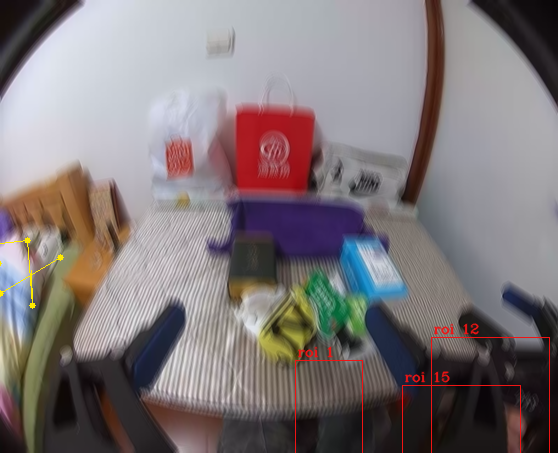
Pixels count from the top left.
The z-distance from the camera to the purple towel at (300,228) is 0.55 m.
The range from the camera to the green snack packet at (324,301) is 0.33 m.
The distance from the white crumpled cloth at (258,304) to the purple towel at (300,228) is 0.30 m.
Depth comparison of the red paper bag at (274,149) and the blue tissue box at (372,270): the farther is the red paper bag.
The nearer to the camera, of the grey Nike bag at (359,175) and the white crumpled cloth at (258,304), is the white crumpled cloth.
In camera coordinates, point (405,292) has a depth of 0.32 m.
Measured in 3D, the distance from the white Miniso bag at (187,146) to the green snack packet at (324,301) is 0.51 m.
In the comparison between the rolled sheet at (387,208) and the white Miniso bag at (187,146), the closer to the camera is the white Miniso bag.
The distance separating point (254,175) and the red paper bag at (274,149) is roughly 0.10 m.
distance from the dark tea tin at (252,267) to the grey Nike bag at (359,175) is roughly 0.49 m
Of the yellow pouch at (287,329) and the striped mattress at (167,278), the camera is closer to the yellow pouch.
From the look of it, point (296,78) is 0.55 m from the camera.
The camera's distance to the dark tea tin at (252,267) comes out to 0.35 m.
